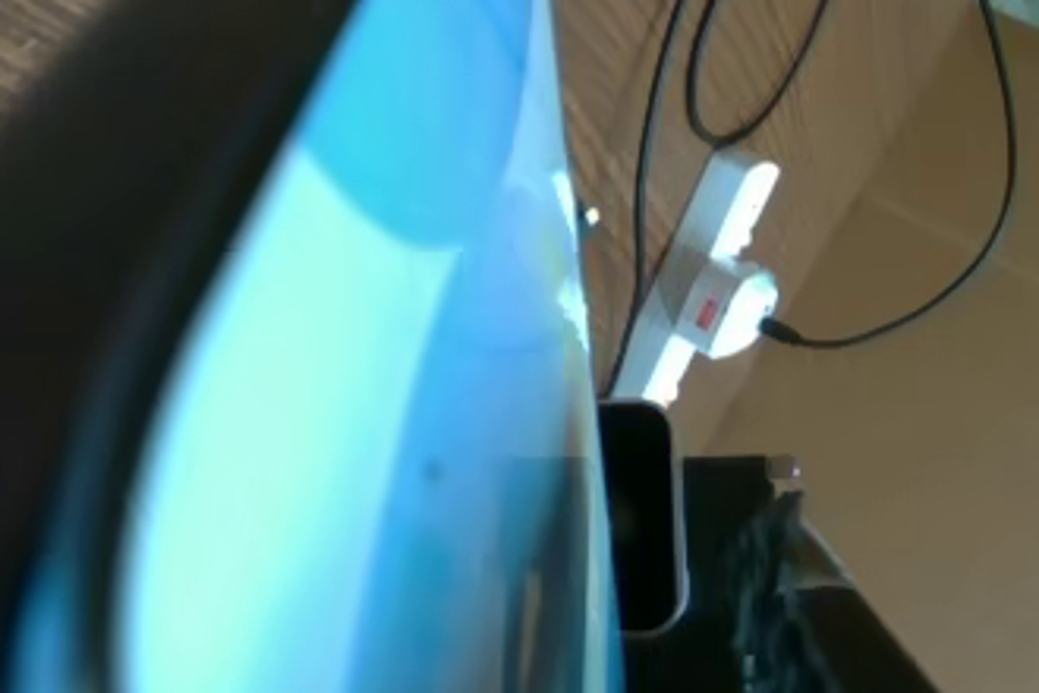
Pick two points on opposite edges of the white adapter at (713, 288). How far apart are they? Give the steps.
True size ≈ 6.7 cm
Edges: (663, 265), (769, 314)
Size in pixels = √((769 - 663)² + (314 - 265)²) = 117 px
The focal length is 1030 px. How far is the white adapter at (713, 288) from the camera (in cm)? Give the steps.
Distance from the camera = focal length × true size / size in pixels = 1030 × 6.7 / 117 = 59.0 cm
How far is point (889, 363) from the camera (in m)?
0.896
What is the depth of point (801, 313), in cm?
93.4
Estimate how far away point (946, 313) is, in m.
0.892
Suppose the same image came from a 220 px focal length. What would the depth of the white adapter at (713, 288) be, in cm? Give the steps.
Distance from the camera = focal length × true size / size in pixels = 220 × 6.7 / 117 = 12.6 cm
